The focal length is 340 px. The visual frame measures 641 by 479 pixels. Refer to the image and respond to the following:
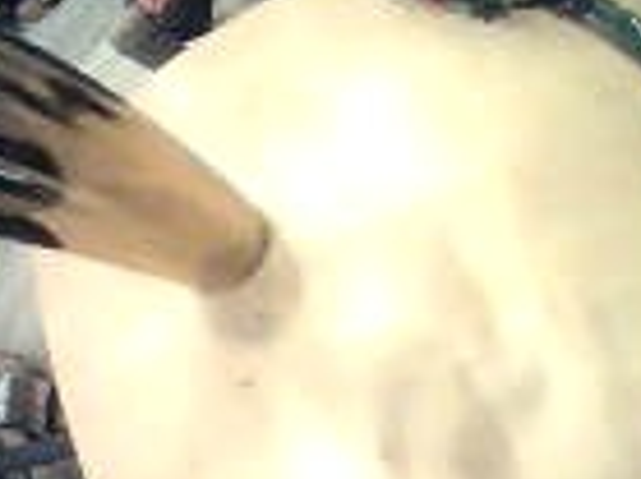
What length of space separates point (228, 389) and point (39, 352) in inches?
69.57

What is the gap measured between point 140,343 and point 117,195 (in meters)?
0.236

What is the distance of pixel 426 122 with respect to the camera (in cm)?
34.4

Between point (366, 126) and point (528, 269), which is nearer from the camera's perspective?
point (528, 269)

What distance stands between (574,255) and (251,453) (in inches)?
13.49

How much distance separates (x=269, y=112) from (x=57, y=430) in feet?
5.718

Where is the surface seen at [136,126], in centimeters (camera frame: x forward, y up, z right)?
(19.5, 7.3, -10.0)

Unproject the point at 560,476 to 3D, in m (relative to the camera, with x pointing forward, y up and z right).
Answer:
(0.205, -0.165, 0.207)

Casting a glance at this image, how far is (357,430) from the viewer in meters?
0.261

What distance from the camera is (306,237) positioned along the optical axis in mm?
335

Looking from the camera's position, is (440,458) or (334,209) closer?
(440,458)

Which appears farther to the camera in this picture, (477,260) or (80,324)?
(80,324)

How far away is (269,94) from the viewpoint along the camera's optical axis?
40.9 cm

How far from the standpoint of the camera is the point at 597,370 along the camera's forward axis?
9.07 inches

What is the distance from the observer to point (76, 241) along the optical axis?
0.186 meters

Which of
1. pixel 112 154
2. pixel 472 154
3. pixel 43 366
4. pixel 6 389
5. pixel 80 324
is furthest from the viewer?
pixel 43 366

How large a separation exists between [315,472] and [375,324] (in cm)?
14.3

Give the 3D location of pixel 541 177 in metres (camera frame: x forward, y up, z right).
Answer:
(0.299, 0.072, 0.191)

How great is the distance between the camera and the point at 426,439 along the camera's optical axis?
244 mm

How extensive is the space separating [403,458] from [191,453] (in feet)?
0.721

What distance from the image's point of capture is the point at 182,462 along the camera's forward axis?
290 millimetres

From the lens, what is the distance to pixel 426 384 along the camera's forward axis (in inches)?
10.29

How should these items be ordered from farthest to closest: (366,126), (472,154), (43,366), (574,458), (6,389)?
(43,366), (6,389), (366,126), (472,154), (574,458)
